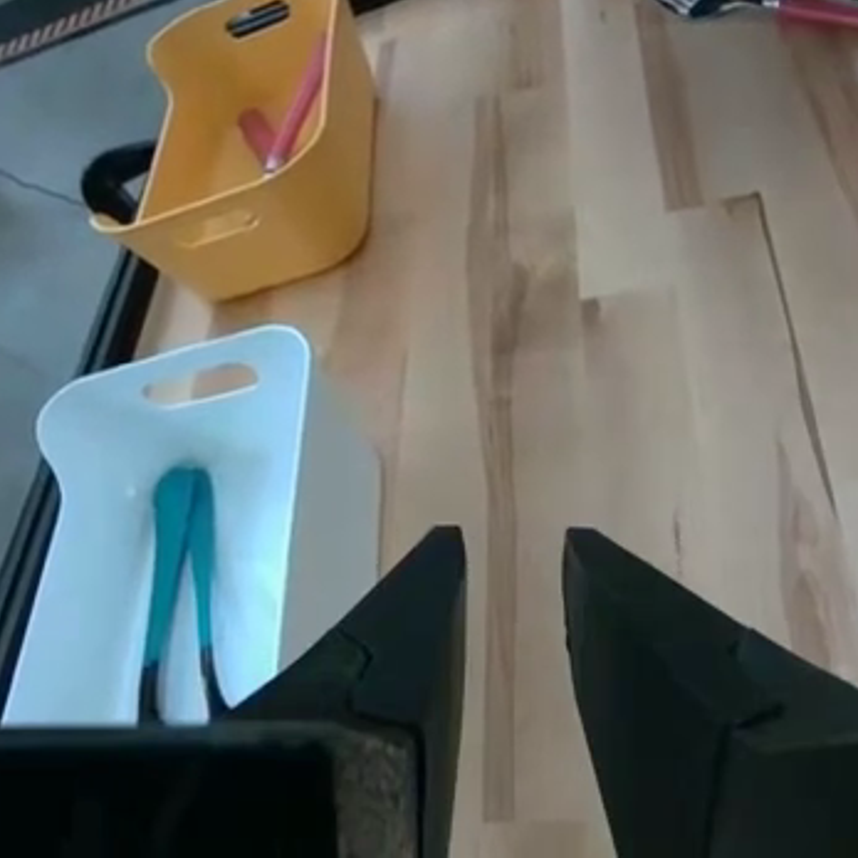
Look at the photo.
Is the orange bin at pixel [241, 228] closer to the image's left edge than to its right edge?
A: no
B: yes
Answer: B
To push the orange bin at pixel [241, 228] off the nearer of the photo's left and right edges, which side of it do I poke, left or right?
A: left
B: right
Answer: B
